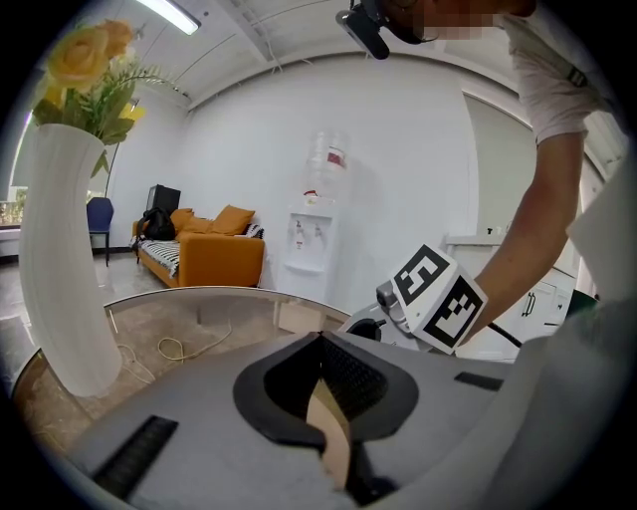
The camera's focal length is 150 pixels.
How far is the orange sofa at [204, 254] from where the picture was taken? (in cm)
Close to 76 cm.

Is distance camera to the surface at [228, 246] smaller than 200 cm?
yes

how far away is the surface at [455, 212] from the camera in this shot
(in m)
Approximately 0.84 m.

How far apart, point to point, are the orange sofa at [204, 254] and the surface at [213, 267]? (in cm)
11 cm or so.

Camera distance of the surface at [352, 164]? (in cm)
Roughly 103 cm.

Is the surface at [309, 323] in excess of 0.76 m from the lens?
no

